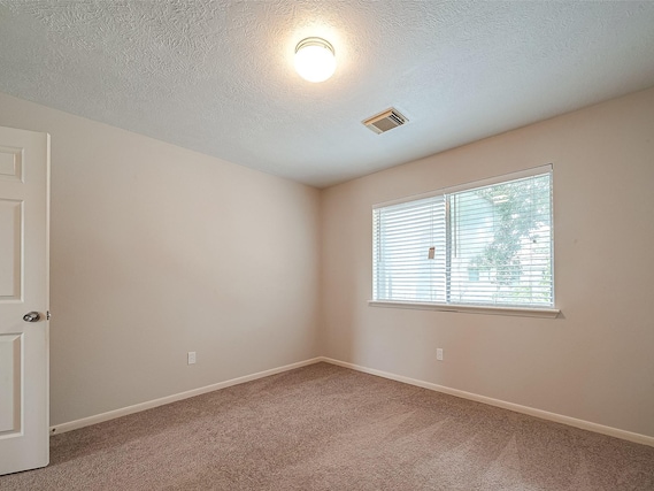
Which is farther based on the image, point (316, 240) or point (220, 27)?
point (316, 240)

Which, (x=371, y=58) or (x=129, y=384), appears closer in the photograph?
(x=371, y=58)

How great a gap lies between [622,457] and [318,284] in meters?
3.41

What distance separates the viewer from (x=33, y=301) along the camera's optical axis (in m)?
2.05

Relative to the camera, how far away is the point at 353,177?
14.2 ft

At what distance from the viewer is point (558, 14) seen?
5.49ft

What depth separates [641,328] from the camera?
233 centimetres

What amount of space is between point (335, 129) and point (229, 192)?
1.50 m

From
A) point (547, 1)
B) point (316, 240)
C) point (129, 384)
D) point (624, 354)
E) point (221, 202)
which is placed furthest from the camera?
point (316, 240)

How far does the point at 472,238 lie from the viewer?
327 cm

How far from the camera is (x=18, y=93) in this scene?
233 centimetres

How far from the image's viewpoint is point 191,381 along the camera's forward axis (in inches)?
128

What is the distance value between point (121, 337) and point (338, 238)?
2799 mm

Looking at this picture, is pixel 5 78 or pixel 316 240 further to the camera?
pixel 316 240

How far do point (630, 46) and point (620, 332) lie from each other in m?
1.94

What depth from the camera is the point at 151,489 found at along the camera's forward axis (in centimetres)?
182

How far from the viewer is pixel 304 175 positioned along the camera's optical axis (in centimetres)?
421

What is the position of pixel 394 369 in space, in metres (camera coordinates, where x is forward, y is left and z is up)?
(3.79, -0.80, -1.48)

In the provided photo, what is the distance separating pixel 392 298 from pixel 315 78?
2769mm

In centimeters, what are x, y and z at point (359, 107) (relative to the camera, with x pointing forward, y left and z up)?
(255, -26, 111)

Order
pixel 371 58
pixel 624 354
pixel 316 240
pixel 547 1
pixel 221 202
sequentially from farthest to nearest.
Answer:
pixel 316 240
pixel 221 202
pixel 624 354
pixel 371 58
pixel 547 1

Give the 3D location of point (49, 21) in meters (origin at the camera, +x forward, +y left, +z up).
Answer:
(1.67, 1.48, 1.19)

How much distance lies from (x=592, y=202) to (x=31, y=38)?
3.98 m
